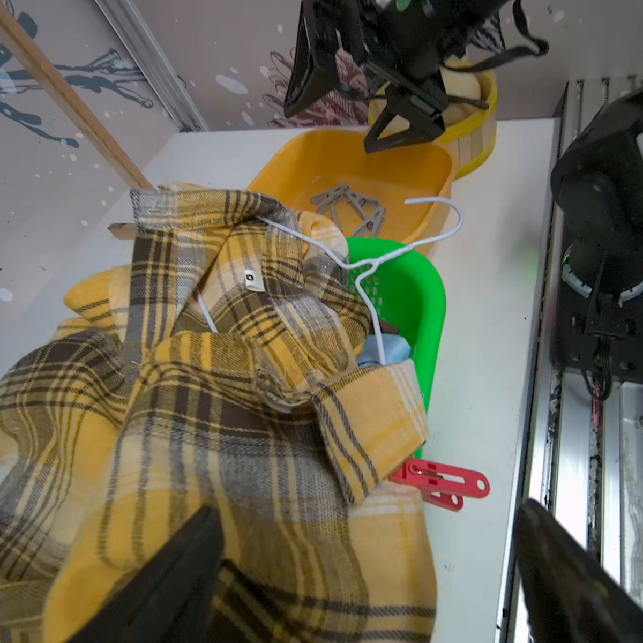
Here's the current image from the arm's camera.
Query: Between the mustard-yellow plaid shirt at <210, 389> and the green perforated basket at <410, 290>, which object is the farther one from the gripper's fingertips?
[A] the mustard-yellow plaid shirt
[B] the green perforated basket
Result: [B] the green perforated basket
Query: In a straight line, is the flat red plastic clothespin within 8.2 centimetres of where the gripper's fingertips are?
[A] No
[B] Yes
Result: [A] No
